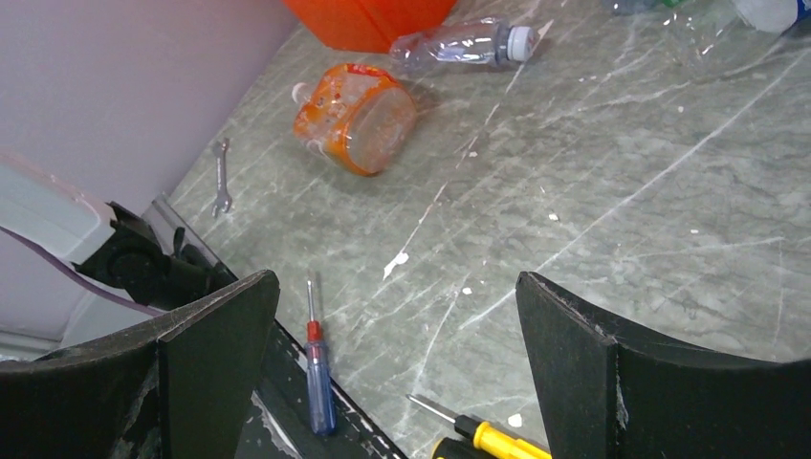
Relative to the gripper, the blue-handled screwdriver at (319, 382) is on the left.
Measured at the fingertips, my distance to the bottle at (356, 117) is 30.7 cm.
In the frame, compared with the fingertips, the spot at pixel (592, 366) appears lower.
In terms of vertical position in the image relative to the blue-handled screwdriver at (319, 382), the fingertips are further up.
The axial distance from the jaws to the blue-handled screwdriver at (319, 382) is 5.0 cm.
